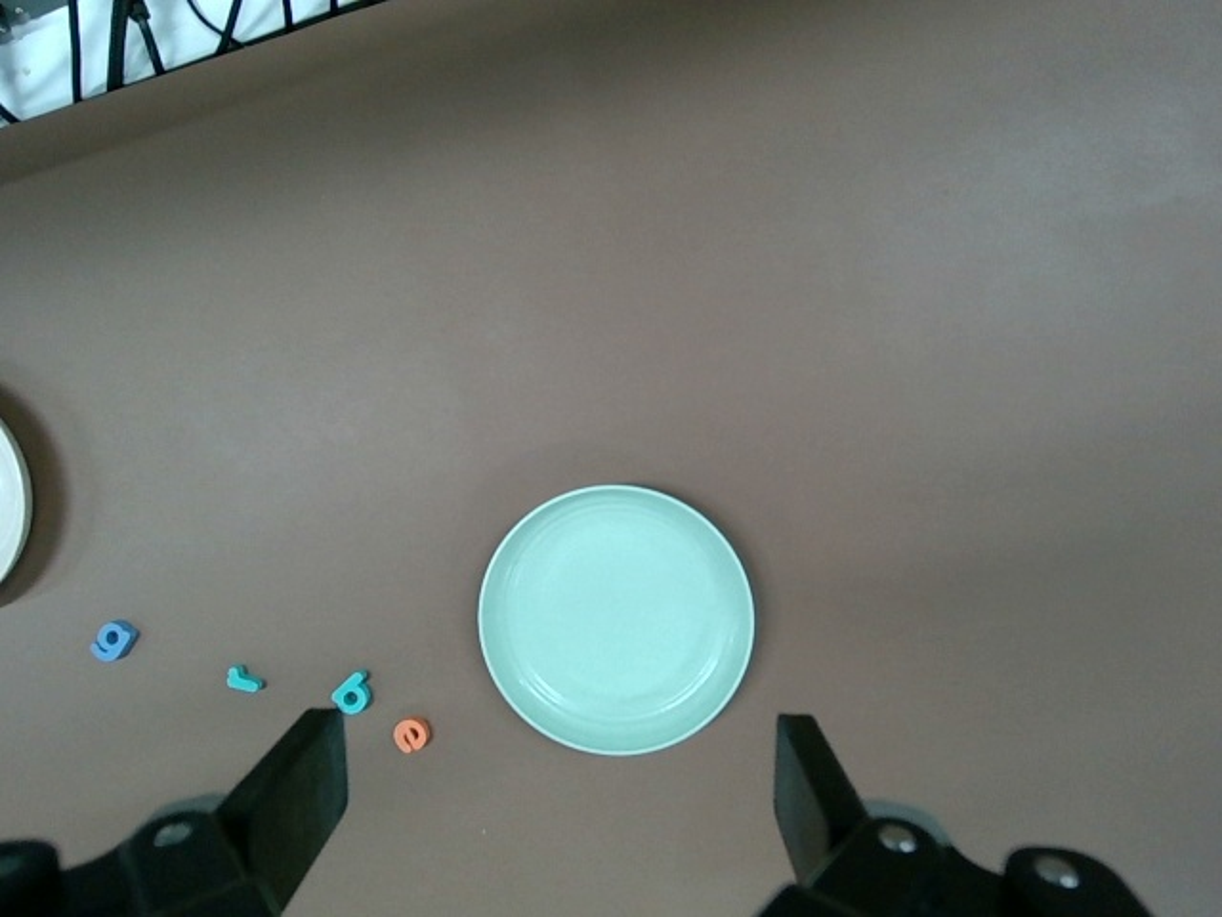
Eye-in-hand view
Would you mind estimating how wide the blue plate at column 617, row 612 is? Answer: 19.8 cm
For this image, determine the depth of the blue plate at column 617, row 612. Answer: 54.9 cm
